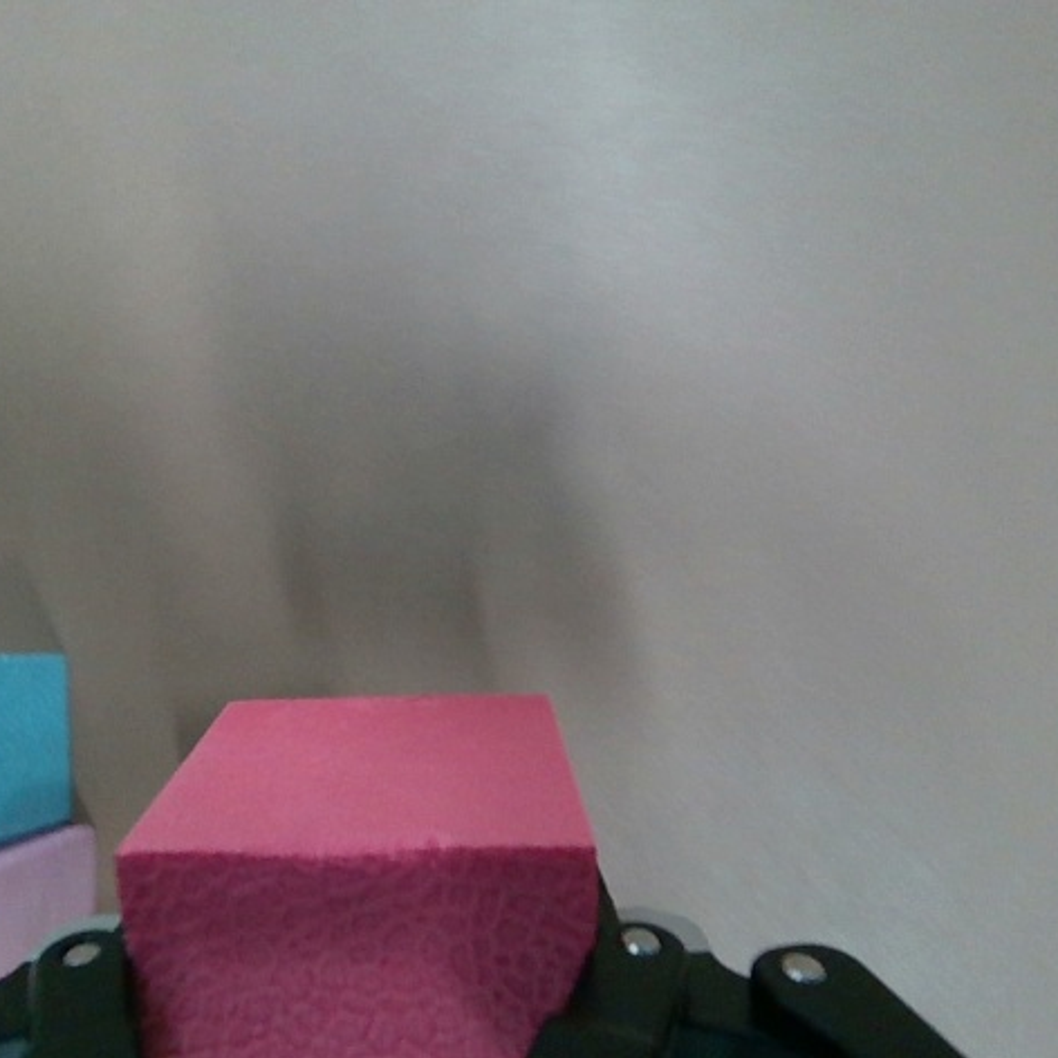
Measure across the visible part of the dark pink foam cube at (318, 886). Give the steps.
True size ≈ 5.8 cm
Endpoints: (119, 886), (597, 886)
Size in pixels = 597 − 119 = 478 px
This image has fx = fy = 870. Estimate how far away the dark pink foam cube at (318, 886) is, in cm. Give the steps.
Depth = focal length × true size / size in pixels = 870 × 5.8 / 478 = 10.6 cm
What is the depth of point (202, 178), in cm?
32.4
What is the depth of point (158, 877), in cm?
10.5
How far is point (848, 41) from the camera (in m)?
0.280
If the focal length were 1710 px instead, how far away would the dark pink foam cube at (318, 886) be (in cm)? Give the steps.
Depth = focal length × true size / size in pixels = 1710 × 5.8 / 478 = 20.7 cm
